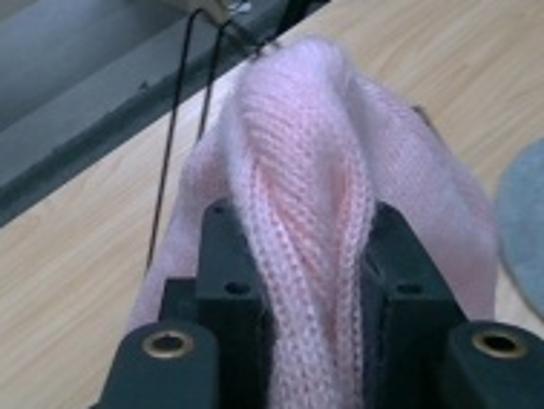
From the viewpoint of this shot, is the point at 323,156 under 200 millimeters away? Yep.
Could you figure out which of the point at 96,289 and the point at 102,64 is farther away? The point at 102,64.
Checking: how far is the point at 490,53 from my camera right now? A rough figure will do. 585 millimeters.
The point at 398,246 is how far from the camera? A rough figure will do. 92 millimeters.
Depth ordering question: the point at 332,344 in front of the point at 375,27 relative to the camera? Yep.
The point at 323,156 from the point at 96,289, distance? A rough figure will do. 387 millimeters.
